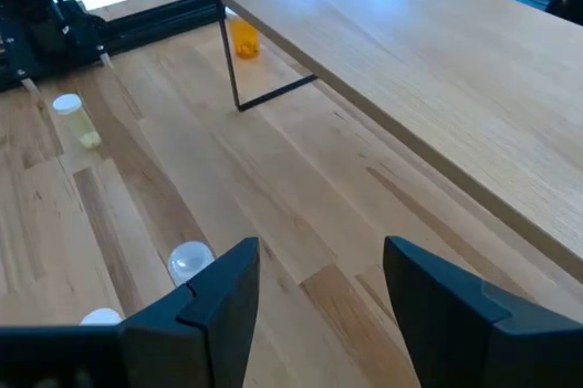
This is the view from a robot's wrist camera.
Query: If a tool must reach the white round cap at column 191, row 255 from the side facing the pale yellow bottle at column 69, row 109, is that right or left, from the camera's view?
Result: left
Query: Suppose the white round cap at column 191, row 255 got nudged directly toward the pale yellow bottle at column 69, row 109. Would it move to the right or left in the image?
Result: left
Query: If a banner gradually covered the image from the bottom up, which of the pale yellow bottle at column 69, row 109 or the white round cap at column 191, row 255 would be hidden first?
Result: the white round cap
